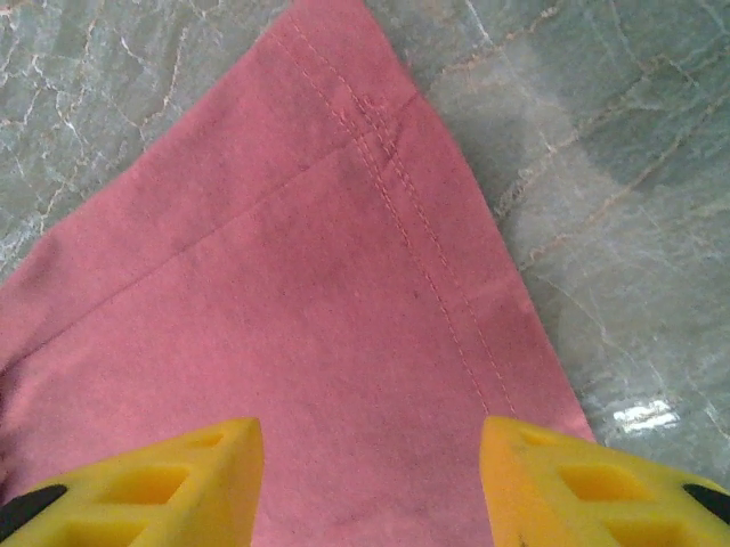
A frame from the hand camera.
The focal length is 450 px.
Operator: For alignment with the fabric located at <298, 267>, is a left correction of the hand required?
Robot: Yep.
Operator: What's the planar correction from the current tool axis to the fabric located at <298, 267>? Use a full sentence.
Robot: Aligning the claw with the fabric located at <298, 267> in the gripper's own frame takes 2 cm left and 2 cm up.
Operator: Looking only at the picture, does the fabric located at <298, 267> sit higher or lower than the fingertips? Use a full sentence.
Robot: In the picture, the fabric located at <298, 267> appears higher than the fingertips.
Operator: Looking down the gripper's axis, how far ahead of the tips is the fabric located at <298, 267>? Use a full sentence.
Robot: Depth-wise, along the approach, the fabric located at <298, 267> lies in front of the fingers by 4 cm.
